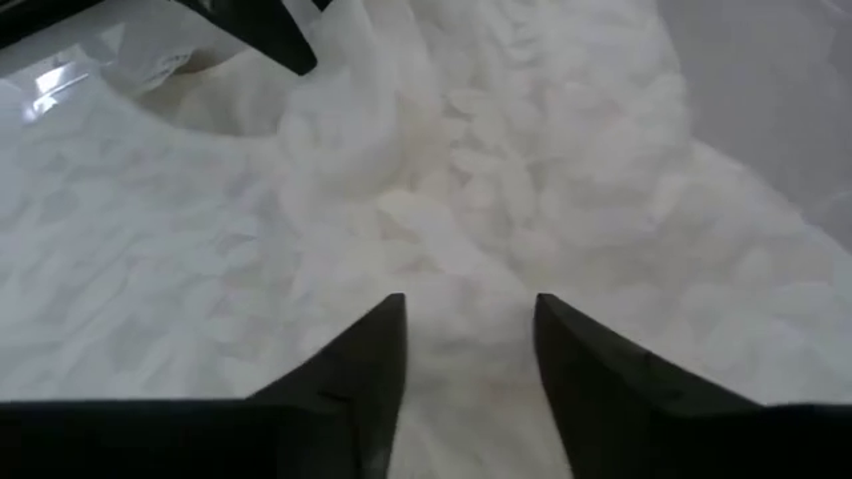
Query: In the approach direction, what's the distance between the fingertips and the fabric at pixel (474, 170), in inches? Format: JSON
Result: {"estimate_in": 2.4}
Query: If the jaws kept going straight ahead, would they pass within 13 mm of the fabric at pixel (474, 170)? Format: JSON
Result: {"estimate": false}
